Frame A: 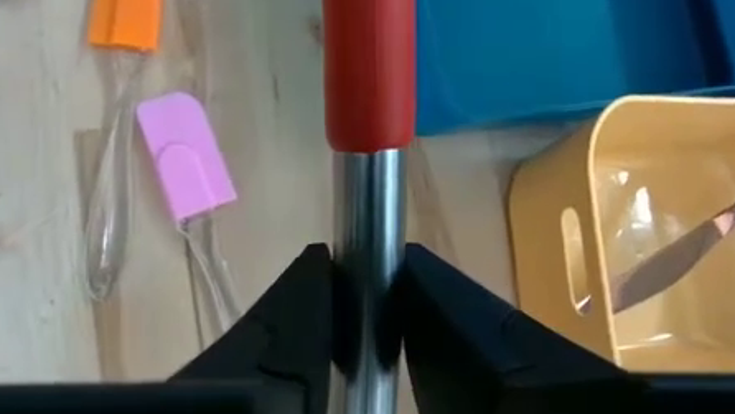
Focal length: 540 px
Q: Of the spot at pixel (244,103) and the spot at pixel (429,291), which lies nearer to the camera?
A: The spot at pixel (429,291) is the nearer one.
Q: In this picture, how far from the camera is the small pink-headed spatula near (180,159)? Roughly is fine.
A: Approximately 25 cm.
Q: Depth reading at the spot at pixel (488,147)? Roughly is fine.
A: Its depth is about 31 cm.
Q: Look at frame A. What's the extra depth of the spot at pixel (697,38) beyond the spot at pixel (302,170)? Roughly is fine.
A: Something like 10 cm.
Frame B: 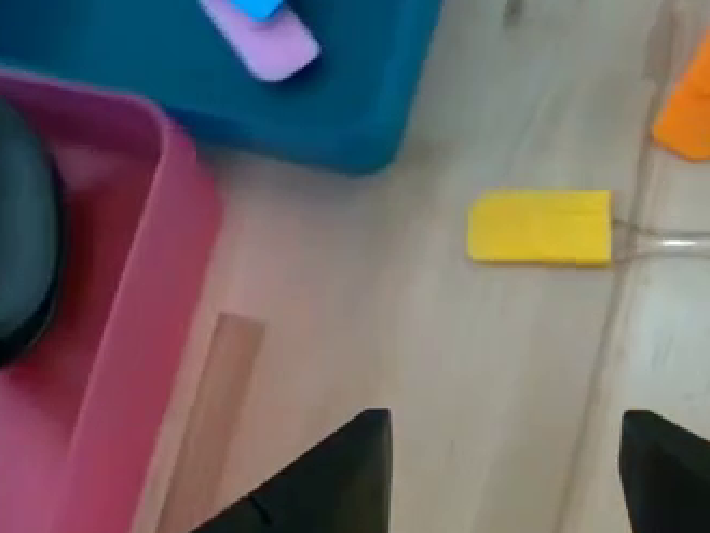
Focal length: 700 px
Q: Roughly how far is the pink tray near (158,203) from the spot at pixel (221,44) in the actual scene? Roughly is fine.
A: They're about 11 cm apart.
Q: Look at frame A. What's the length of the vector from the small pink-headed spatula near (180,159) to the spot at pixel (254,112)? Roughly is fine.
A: Best guess: 5 cm.
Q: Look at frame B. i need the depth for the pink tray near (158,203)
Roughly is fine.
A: Maybe 27 cm.
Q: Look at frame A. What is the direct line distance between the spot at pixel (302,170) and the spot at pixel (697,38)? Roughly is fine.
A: Roughly 29 cm.
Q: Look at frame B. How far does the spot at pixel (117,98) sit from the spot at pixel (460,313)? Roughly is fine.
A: It's about 15 cm.
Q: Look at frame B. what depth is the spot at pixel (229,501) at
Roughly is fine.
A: I'd say 30 cm.
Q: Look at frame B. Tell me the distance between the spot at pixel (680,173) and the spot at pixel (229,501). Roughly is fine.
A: Best guess: 24 cm.
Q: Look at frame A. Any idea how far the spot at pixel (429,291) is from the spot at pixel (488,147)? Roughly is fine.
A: It comes to 24 cm.
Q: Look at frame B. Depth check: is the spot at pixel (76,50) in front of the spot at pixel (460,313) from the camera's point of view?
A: No.
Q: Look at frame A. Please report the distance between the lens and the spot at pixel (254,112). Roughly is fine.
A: Estimated at 27 cm.
